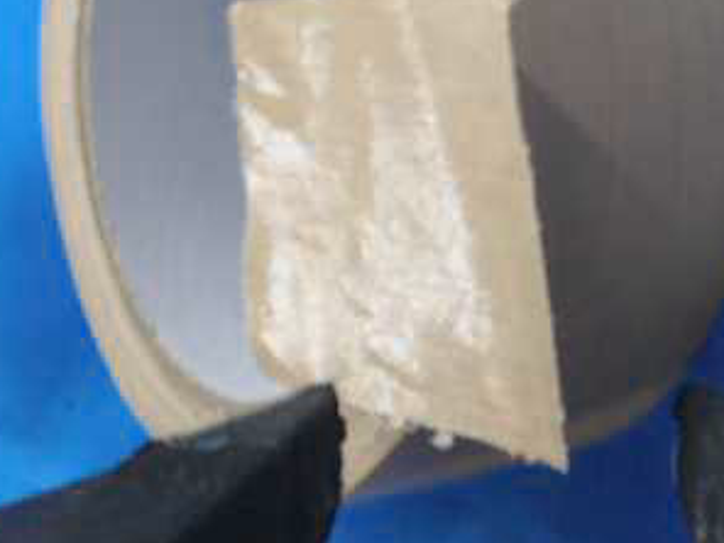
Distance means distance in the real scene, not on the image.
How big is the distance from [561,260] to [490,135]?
0.03 m

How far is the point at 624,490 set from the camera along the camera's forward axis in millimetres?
206

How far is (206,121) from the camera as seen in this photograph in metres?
0.23

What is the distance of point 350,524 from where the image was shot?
10.42 inches

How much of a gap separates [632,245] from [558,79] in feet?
0.08

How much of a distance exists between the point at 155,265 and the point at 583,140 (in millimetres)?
85

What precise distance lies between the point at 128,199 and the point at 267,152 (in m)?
0.06

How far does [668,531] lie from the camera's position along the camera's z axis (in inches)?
7.86

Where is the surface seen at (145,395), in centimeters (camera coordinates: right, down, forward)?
(-3.0, 1.7, 22.1)

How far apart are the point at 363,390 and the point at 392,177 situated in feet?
0.08

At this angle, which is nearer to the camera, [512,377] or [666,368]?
[512,377]

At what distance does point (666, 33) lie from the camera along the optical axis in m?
0.17

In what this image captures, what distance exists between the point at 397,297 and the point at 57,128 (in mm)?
95

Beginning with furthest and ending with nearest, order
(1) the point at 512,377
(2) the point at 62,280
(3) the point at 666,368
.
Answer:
(2) the point at 62,280 > (3) the point at 666,368 > (1) the point at 512,377

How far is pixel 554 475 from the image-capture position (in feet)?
0.71

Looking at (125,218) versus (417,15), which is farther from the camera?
(125,218)

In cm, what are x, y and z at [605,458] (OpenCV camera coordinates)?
(3.3, 2.5, 20.8)

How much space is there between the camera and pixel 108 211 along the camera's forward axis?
23.3 cm

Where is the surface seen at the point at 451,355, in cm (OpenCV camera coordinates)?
(0.9, 0.8, 15.6)

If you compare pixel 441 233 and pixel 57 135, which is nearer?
pixel 441 233

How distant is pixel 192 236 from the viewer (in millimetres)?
231

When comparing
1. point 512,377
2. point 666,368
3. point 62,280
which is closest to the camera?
point 512,377

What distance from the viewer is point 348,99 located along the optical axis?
0.16 metres
